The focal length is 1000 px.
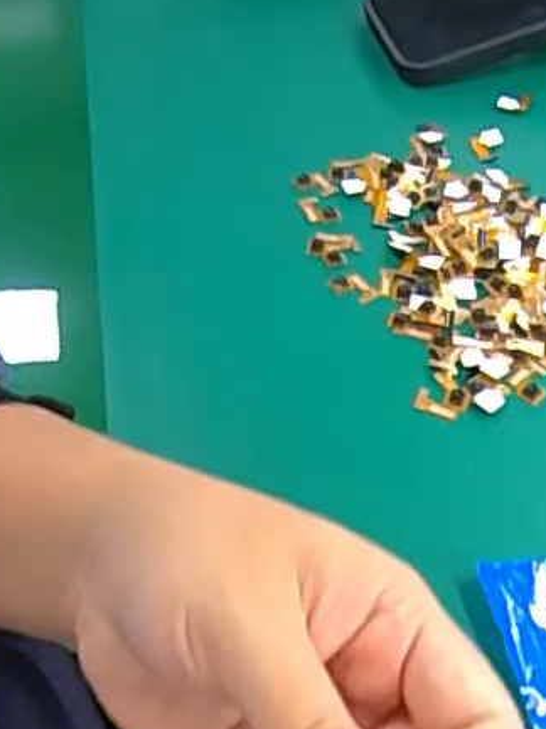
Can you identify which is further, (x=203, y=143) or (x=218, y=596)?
(x=203, y=143)

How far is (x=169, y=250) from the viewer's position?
412mm

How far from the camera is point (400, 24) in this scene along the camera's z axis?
0.51 meters

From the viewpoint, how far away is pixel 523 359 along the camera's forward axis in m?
0.37

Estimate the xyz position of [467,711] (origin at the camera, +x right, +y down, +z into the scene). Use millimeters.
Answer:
(41, 72, 221)

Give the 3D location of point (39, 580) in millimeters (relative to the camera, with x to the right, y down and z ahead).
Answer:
(-60, 55, 271)

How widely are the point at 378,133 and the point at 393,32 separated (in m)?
0.09

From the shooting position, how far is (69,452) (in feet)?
0.92

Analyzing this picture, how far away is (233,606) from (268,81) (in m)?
0.33

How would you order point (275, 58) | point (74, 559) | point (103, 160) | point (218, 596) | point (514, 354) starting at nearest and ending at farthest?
point (218, 596)
point (74, 559)
point (514, 354)
point (103, 160)
point (275, 58)

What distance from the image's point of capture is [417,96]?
48.3 cm

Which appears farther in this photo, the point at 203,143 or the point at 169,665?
the point at 203,143

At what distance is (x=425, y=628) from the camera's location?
232mm

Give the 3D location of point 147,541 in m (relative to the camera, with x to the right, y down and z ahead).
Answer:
(-0.029, 0.040, 0.240)

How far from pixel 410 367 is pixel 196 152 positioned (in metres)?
0.15

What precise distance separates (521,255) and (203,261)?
13.1 centimetres

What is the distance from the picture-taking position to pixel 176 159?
448 mm

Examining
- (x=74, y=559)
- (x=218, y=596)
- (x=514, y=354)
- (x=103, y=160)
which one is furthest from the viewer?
(x=103, y=160)

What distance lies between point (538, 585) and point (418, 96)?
260mm

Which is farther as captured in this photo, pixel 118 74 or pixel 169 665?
pixel 118 74

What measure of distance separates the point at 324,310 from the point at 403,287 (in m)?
0.04

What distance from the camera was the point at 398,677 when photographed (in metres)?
0.23

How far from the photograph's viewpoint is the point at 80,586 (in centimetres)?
26.1
